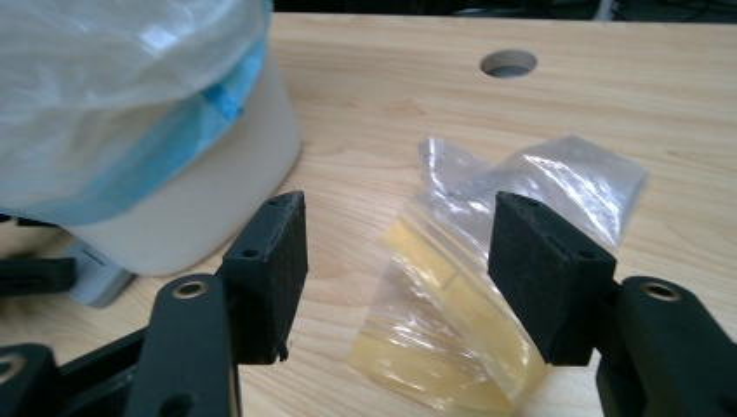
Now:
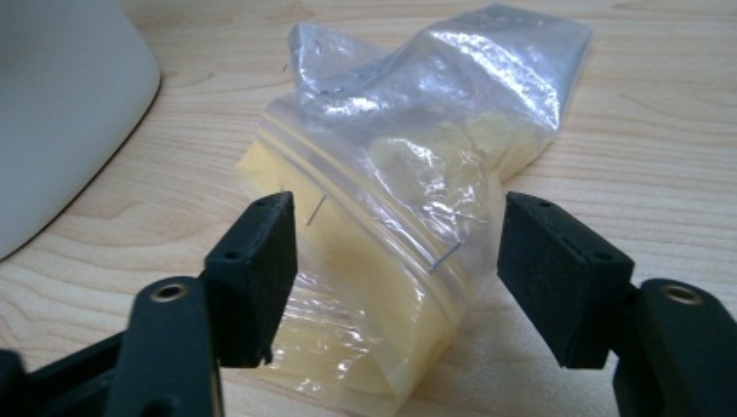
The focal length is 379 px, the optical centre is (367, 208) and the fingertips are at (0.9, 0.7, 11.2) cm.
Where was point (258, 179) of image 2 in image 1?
[400, 250]
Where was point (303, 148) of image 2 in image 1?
[438, 234]
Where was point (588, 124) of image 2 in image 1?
[639, 244]
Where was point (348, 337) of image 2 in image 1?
[469, 369]
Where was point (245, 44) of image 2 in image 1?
[368, 128]
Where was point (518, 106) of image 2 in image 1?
[588, 224]
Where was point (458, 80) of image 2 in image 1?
[545, 197]
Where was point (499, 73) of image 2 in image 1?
[575, 196]
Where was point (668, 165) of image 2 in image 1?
[698, 286]
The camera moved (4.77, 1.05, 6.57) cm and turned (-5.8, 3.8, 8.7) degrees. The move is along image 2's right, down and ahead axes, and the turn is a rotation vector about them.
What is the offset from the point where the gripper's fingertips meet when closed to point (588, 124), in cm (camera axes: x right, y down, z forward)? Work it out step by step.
Same point in image 1: (639, 244)
Lens distortion: small
Without the rotation = (639, 244) rotated by (5.8, -3.8, -8.7) degrees = (602, 167)
Disparity in y = 167 - 124 = 43 px
Pixels from centre = 167 - 208 = -41 px
Depth = (focal length * move down - pixels from centre * move ahead) / disparity = (379 * 1.05 - (-41) * 6.57) / 43 = (397.95 - (-269.37)) / 43 = 667.32 / 43 = 15.5 cm
Right of the camera = (x - centre x) * depth / focal length = (588 - 367) * 15.5 / 379 = 9.0 cm
Down from the camera = (y - centre y) * depth / focal length = (124 - 208) * 15.5 / 379 = -3.4 cm
Offset = (right, down, depth) - fingertips = (9.0, -3.4, 15.5) - (0.9, 0.7, 11.2) = (8.1, -4.1, 4.3) cm
Between the fingers? no
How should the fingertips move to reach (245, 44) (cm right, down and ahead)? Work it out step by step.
Same point in image 1: (368, 128)
Lens distortion: small
Without the rotation = (368, 128) rotated by (5.8, -3.8, -8.7) degrees = (327, 89)
Disparity in x = 327 - 245 = 82 px
Pixels from centre = 327 - 367 = -40 px
Depth = (focal length * move right - pixels from centre * move ahead) / disparity = (379 * 4.77 - (-40) * 6.57) / 82 = (1807.83 - (-262.8)) / 82 = 2070.63 / 82 = 25.3 cm
Right of the camera = (x - centre x) * depth / focal length = (245 - 367) * 25.3 / 379 = -8.1 cm
Down from the camera = (y - centre y) * depth / focal length = (44 - 208) * 25.3 / 379 = -10.9 cm
Offset = (right, down, depth) - fingertips = (-8.1, -10.9, 25.3) - (0.9, 0.7, 11.2) = (-9.0, -11.6, 14.1) cm
Between the fingers? no
